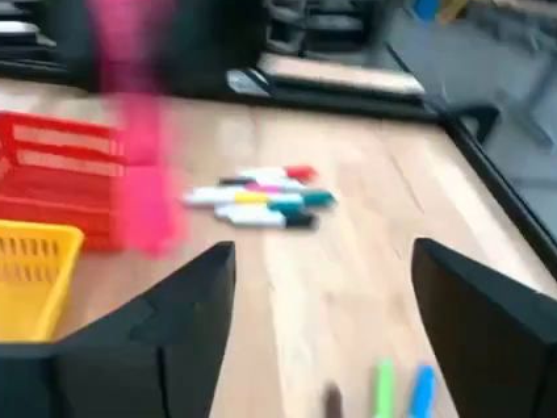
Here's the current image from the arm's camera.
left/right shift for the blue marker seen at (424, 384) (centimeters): right: 9.3
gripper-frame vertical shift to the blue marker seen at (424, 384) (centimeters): down: 18.7
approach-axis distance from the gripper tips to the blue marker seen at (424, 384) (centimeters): 13.9
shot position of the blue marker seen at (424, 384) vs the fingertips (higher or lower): lower
